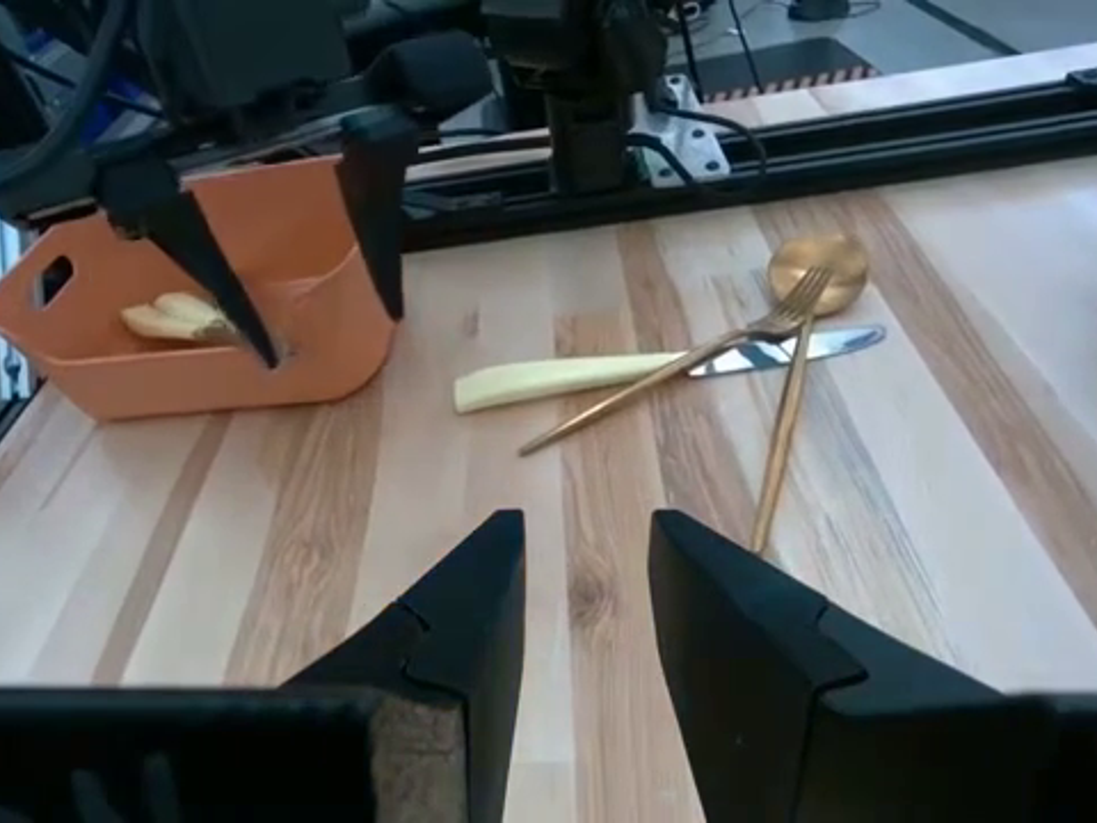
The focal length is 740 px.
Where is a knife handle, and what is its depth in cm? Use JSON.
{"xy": [492, 387], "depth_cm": 37.4}
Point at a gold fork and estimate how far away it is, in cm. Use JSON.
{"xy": [780, 321], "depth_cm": 38.4}
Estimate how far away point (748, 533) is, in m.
0.29
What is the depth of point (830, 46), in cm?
287.4
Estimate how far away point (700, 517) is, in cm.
30.3
